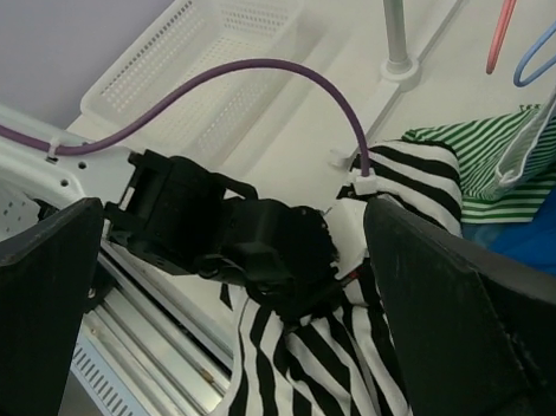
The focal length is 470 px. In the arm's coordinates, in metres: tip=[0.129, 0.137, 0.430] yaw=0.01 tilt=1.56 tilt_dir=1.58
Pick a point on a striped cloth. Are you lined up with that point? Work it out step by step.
Striped cloth: at (329, 370)
Going straight down, the gripper lands at: (379, 409)
Gap right in the image: about -0.041 m
Gap up in the image: about 0.036 m
Image right, in the arm's axes = (cos(yaw), sin(yaw)) = (cos(0.01), sin(0.01)) = (1.000, 0.010)
Image up, in the arm's axes = (-sin(yaw), cos(yaw)) = (-0.010, 1.000)
Move = gap right * image right + gap up * image up = -0.041 * (1.000, 0.010) + 0.036 * (-0.010, 1.000) = (-0.041, 0.036) m
Target = tip + move = (0.129, 0.137) + (-0.041, 0.036) = (0.088, 0.173) m
Distance to move = sqrt((-0.041)^2 + 0.036^2) = 0.055 m
Lined up (within 0.02 m)? 0.055 >= 0.02, so no
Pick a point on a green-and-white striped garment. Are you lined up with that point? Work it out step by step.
Green-and-white striped garment: at (510, 154)
Going straight down, the gripper lands at: (379, 409)
Gap right in the image: about 0.150 m
Gap up in the image: about 0.147 m
Image right, in the arm's axes = (cos(yaw), sin(yaw)) = (cos(0.01), sin(0.01)) = (1.000, 0.010)
Image up, in the arm's axes = (-sin(yaw), cos(yaw)) = (-0.010, 1.000)
Move = gap right * image right + gap up * image up = 0.150 * (1.000, 0.010) + 0.147 * (-0.010, 1.000) = (0.149, 0.148) m
Target = tip + move = (0.129, 0.137) + (0.149, 0.148) = (0.278, 0.285) m
Distance to move = sqrt(0.149^2 + 0.148^2) = 0.210 m
Lined up (within 0.02 m)? 0.210 >= 0.02, so no
